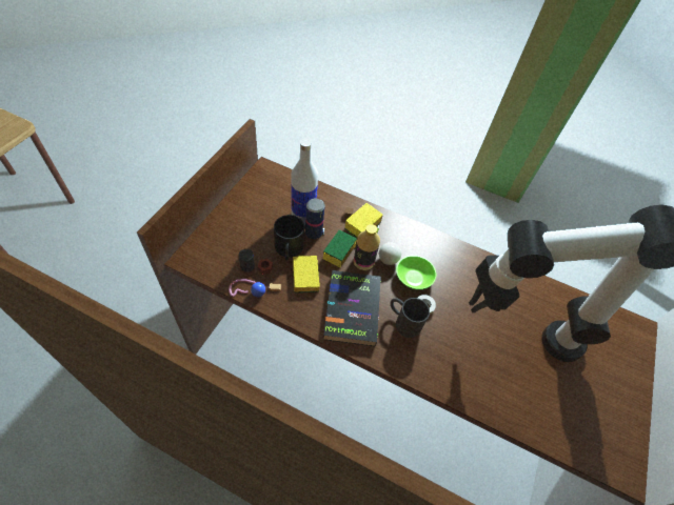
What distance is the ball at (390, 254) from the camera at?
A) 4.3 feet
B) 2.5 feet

A

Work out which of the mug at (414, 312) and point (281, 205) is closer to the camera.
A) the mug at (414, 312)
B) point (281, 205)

A

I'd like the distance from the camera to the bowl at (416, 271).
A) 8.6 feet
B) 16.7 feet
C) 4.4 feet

C

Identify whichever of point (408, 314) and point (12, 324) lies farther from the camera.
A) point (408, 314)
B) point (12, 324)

B

